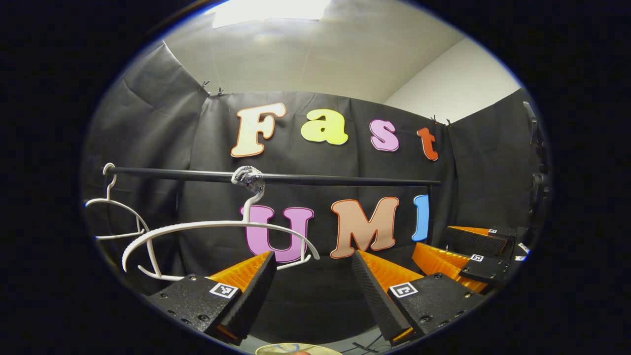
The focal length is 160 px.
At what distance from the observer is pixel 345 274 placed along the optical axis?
0.536 meters

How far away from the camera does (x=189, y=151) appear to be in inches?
23.45

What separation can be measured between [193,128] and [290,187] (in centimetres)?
65.4

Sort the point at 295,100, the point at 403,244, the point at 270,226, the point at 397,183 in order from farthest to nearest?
the point at 295,100
the point at 403,244
the point at 397,183
the point at 270,226

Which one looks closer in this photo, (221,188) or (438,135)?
(221,188)

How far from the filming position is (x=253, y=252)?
526 millimetres

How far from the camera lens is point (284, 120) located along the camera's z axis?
2.323 feet

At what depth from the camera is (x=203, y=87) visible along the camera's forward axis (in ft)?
1.996

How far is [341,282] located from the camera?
0.523 metres

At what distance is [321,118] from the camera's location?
2.472 ft

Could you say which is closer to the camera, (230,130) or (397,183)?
(397,183)

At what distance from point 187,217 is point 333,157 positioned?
0.736 meters

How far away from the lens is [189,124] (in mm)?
578

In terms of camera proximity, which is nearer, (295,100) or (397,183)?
(397,183)

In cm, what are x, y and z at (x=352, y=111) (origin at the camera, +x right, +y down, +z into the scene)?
(20.9, -42.8, 79.6)

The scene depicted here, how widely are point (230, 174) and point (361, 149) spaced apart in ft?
2.110

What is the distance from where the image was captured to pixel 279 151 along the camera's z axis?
2.155 feet

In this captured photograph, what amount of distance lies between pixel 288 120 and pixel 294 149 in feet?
0.617

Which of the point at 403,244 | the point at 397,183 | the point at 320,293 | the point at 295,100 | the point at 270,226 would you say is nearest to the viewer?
the point at 270,226

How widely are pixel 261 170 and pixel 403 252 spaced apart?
0.775 meters

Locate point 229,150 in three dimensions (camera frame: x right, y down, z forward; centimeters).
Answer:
(-39.9, -15.2, 64.9)

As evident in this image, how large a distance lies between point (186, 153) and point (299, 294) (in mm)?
898

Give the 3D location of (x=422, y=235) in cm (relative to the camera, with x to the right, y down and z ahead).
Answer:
(51.5, 31.0, 58.8)
